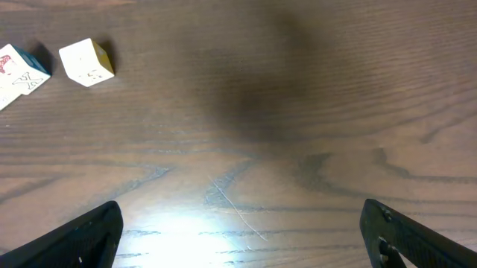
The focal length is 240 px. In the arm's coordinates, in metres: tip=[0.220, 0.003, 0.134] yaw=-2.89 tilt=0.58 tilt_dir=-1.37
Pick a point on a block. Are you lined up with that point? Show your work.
Block: at (85, 59)
Where the gripper would land: (232, 191)
Gap right in the image: about -0.135 m
Gap up in the image: about 0.119 m
Image right, in the arm's axes = (cos(yaw), sin(yaw)) = (cos(-2.89), sin(-2.89)) = (-0.969, -0.249)
Image up, in the arm's axes = (-sin(yaw), cos(yaw)) = (0.249, -0.969)
Move = gap right * image right + gap up * image up = -0.135 * (-0.969, -0.249) + 0.119 * (0.249, -0.969) = (0.160, -0.082) m
Target = tip + move = (0.220, 0.003) + (0.160, -0.082) = (0.380, -0.079) m
Length of the move = sqrt(0.160^2 + (-0.082)^2) = 0.180 m
Lined up (within 0.02 m)? 0.180 >= 0.02, so no
